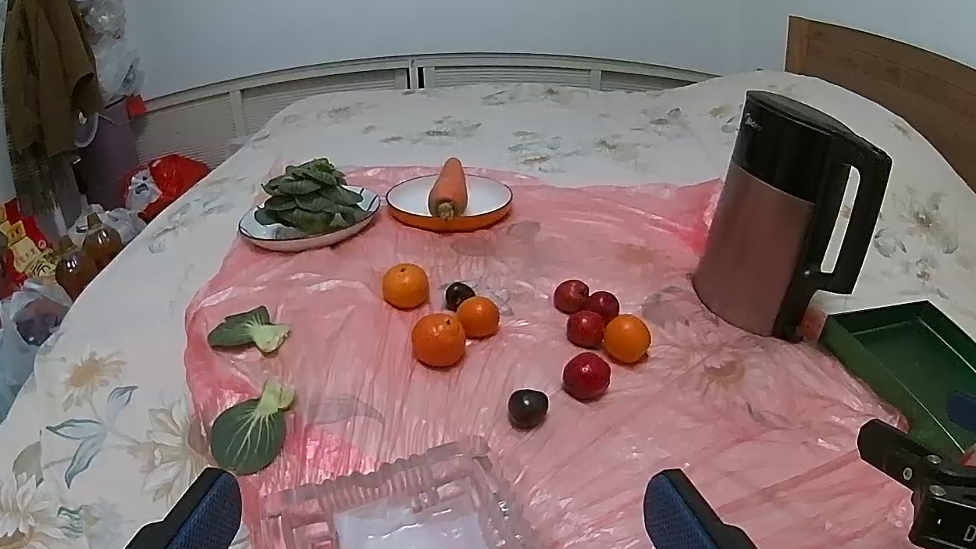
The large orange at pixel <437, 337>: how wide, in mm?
Roughly 43 mm.
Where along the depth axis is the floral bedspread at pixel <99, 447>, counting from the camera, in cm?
It's about 31.1 cm away.
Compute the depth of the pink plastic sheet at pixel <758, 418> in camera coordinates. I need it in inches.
Somewhere near 12.2 in.
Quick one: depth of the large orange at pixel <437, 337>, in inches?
Maybe 14.9 in.
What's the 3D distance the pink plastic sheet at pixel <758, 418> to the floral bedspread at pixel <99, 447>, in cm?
Looks like 52.5 cm.
